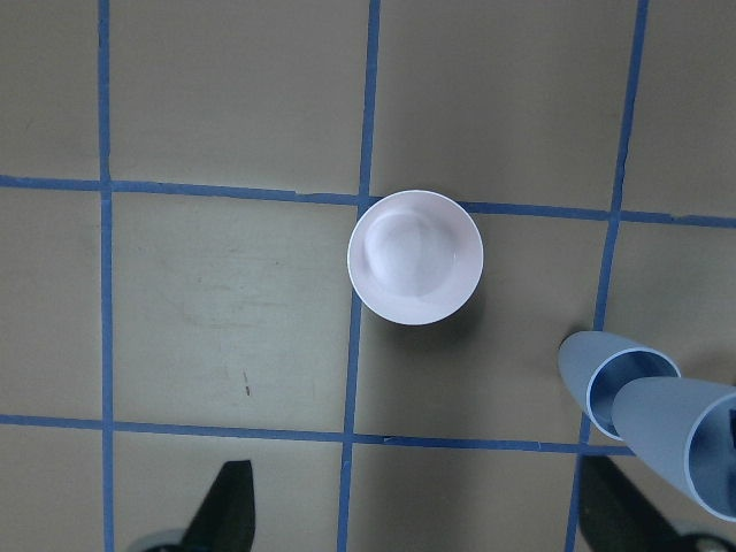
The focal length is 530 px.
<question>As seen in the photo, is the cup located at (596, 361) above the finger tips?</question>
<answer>yes</answer>
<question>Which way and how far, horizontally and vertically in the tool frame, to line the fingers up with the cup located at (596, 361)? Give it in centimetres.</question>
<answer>right 17.2, down 4.0</answer>
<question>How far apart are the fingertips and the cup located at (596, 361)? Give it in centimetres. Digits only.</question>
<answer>32.5</answer>
